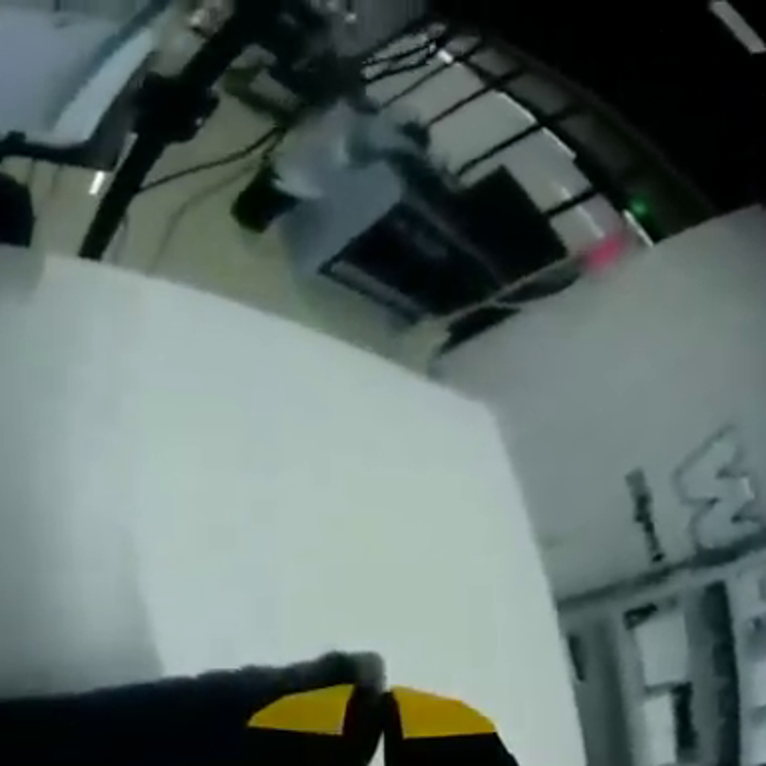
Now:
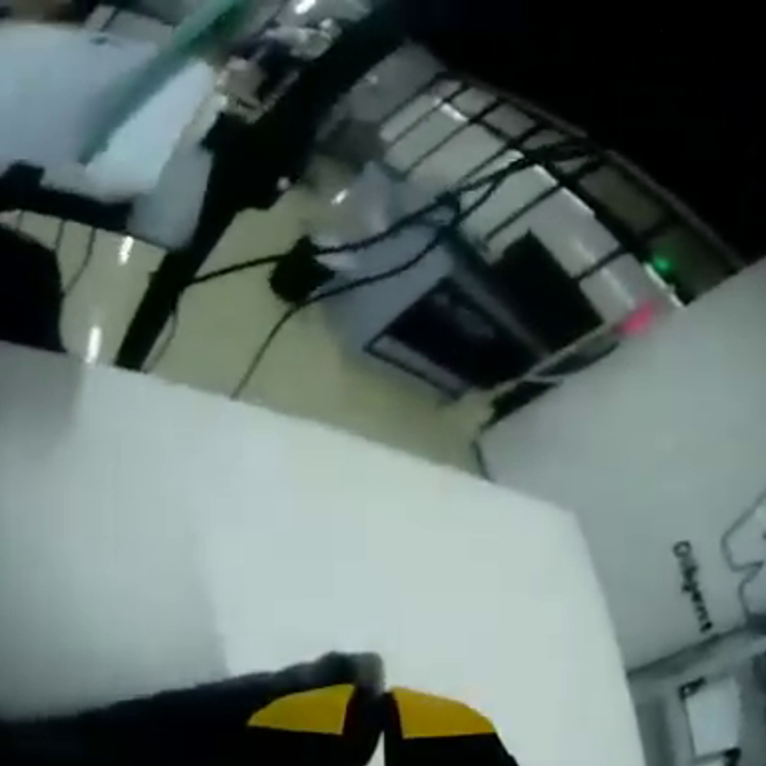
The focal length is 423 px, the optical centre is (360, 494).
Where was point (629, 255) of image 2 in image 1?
[601, 195]
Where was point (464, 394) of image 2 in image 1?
[421, 320]
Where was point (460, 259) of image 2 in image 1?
[417, 184]
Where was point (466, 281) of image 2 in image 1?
[425, 206]
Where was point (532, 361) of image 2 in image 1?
[492, 288]
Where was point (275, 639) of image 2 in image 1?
[156, 420]
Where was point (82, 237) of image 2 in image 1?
[49, 171]
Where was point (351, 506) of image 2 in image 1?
[235, 348]
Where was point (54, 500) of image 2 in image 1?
[22, 327]
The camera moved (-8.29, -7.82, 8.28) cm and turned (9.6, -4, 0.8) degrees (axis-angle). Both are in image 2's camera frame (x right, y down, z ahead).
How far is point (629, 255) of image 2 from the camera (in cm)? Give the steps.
Same point in image 1: (601, 195)
Lens distortion: too large to triangulate
Estimated depth ≈ 244.5 cm
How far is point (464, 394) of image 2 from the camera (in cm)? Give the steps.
Same point in image 1: (421, 320)
Lens distortion: too large to triangulate
Estimated depth ≈ 240.0 cm
